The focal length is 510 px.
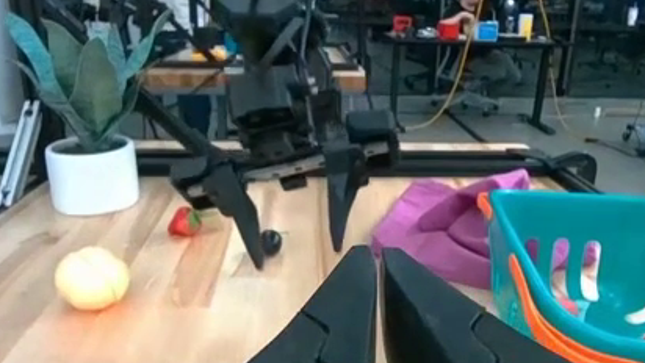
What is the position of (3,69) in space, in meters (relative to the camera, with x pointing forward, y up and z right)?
(3.647, 0.787, -2.236)

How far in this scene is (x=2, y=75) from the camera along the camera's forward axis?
3.644 m

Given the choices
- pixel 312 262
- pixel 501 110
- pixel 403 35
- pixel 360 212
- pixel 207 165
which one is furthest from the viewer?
pixel 501 110

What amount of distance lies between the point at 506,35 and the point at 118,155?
386.1 centimetres

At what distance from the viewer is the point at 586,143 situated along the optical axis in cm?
412.3

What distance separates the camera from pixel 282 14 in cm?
38.5

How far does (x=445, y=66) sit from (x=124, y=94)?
13.849 ft

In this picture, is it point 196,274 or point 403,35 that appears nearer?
point 196,274

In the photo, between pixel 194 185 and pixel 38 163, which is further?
pixel 38 163

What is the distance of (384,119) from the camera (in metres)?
0.401

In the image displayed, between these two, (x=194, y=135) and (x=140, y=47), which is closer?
(x=140, y=47)

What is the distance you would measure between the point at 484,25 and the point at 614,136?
1.672 metres

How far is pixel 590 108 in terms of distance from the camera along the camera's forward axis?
469.4cm

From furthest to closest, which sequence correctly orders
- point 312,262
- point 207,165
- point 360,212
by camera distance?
point 360,212, point 312,262, point 207,165

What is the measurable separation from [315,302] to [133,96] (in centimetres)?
59.2

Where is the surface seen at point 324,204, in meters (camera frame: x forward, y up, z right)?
(0.658, -0.029, 0.004)

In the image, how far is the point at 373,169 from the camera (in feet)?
1.387

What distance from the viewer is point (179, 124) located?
2.416 feet

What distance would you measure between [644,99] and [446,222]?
5123mm

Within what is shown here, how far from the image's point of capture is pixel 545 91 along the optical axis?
471.7 centimetres

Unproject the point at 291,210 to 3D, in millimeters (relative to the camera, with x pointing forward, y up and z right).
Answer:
(633, -35, -37)

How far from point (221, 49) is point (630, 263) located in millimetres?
1941

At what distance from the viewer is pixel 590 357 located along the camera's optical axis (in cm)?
24.8
